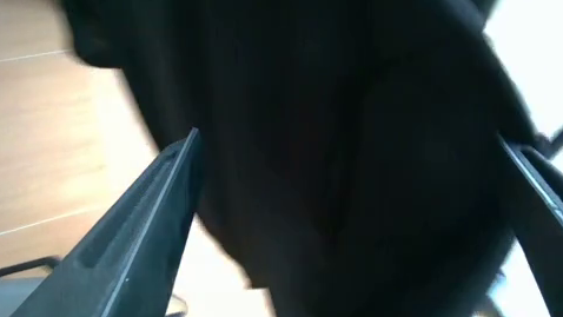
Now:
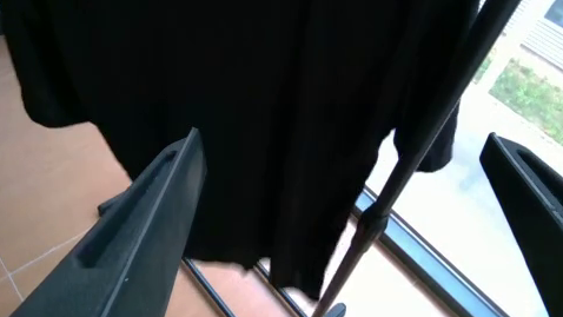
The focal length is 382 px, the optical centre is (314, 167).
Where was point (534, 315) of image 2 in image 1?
out of view
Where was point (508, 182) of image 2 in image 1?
on the gripper
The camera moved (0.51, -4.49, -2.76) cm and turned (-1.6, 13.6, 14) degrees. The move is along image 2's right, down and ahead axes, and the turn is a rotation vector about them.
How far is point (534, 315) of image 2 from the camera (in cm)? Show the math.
Match in image 1: out of view, so can't triangulate
Depth by eye ≈ 115.3 cm
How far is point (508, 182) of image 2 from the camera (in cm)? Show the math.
Match in image 1: it moves with the camera, so can't triangulate
Depth by eye ≈ 11.9 cm
